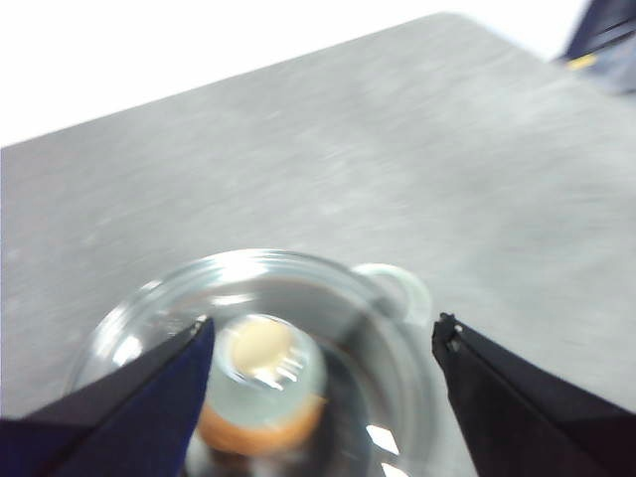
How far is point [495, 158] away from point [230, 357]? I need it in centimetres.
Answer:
54.8 cm.
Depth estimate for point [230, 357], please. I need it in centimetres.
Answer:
24.7 cm.
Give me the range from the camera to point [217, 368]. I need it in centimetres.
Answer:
24.9 cm.
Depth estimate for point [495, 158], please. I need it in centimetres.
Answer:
66.6 cm.
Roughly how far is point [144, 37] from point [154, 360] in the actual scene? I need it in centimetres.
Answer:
64.6 cm.
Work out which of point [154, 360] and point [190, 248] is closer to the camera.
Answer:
Point [154, 360].
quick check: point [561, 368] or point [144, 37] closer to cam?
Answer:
Point [561, 368].
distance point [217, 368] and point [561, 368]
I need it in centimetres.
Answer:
37.4 cm.
